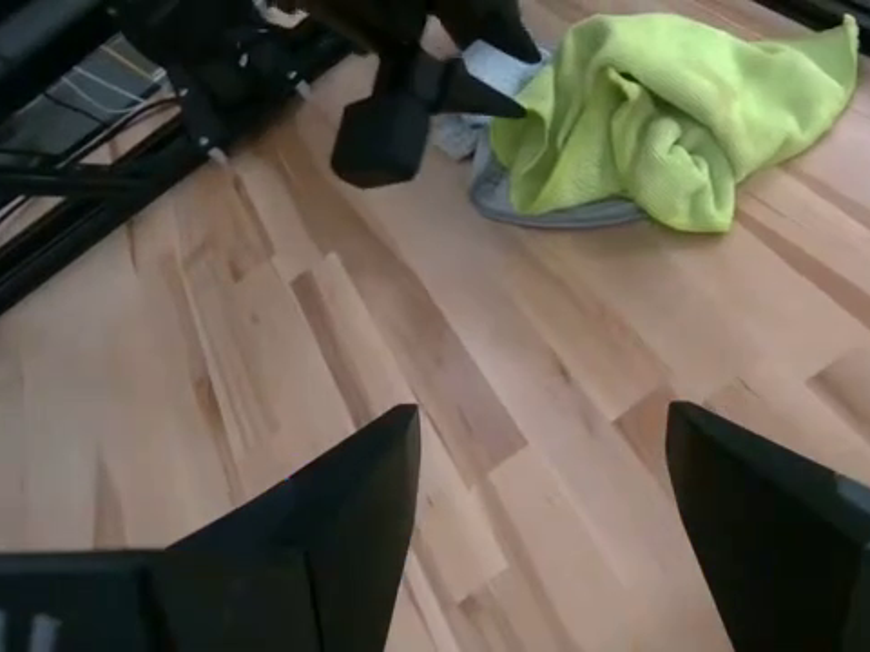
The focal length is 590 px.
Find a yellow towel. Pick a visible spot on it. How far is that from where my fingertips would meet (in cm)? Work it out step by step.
Where the fingertips would meet: pixel (551, 428), depth ≈ 10.9 cm
Yellow towel: pixel (671, 107), depth ≈ 35.9 cm
Ahead = object depth - fingertip depth = 35.9 - 10.9 = 25.0 cm
Right of the fingertips ≈ 9.8 cm
Down from the fingertips ≈ -15.4 cm
Total distance = sqrt(ahead^2 + right^2 + down^2) = sqrt(25.0^2 + 9.8^2 + (-15.4)^2) = 31.0 cm
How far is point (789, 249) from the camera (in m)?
0.336
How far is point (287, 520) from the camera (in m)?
0.064
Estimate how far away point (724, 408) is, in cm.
30.8
